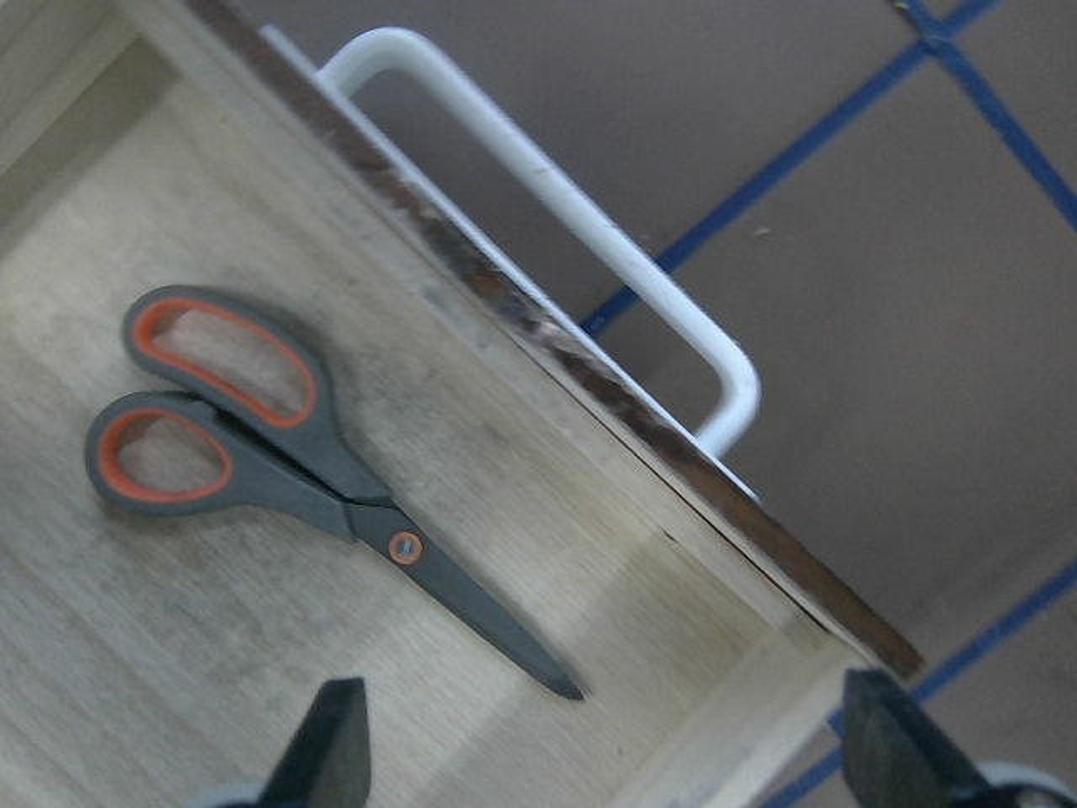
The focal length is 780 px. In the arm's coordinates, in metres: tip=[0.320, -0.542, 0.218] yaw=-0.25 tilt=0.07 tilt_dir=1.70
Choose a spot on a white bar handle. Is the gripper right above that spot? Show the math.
White bar handle: at (376, 51)
Going straight down, the gripper lands at: (587, 559)
Error right in the image ~ -0.059 m
Error up in the image ~ 0.159 m
Image right, in the arm's axes = (cos(yaw), sin(yaw)) = (cos(-0.25), sin(-0.25)) = (0.969, -0.247)
Image up, in the arm's axes = (-sin(yaw), cos(yaw)) = (0.247, 0.969)
Move = error right * image right + error up * image up = -0.059 * (0.969, -0.247) + 0.159 * (0.247, 0.969) = (-0.018, 0.169) m
Target = tip + move = (0.320, -0.542) + (-0.018, 0.169) = (0.302, -0.373) m
Length of the move = sqrt((-0.018)**2 + 0.169**2) = 0.170 m
Lined up (within 0.02 m)? 0.170 >= 0.02, so no
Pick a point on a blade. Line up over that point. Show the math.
Blade: at (376, 526)
Going straight down, the gripper lands at: (587, 559)
Error right in the image ~ -0.070 m
Error up in the image ~ 0.015 m
Image right, in the arm's axes = (cos(yaw), sin(yaw)) = (cos(-0.25), sin(-0.25)) = (0.969, -0.247)
Image up, in the arm's axes = (-sin(yaw), cos(yaw)) = (0.247, 0.969)
Move = error right * image right + error up * image up = -0.070 * (0.969, -0.247) + 0.015 * (0.247, 0.969) = (-0.064, 0.032) m
Target = tip + move = (0.320, -0.542) + (-0.064, 0.032) = (0.256, -0.510) m
Length of the move = sqrt((-0.064)**2 + 0.032**2) = 0.072 m
Lined up already (within 0.02 m)? 0.072 >= 0.02, so no
